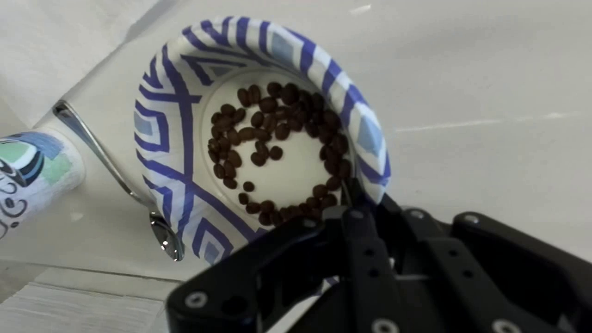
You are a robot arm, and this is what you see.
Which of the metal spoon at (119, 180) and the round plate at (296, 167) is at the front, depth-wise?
The round plate is nearer the lens.
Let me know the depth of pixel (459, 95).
Approximately 19.2 cm.
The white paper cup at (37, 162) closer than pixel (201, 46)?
no
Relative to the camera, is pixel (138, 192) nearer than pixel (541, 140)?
no
